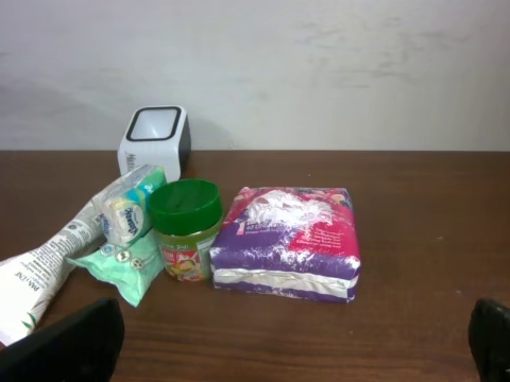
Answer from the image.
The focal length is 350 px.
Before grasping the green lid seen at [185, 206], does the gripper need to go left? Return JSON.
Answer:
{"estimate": true}
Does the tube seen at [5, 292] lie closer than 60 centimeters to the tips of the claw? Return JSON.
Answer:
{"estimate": true}
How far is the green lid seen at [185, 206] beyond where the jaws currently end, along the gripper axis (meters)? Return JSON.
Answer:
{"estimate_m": 0.202}
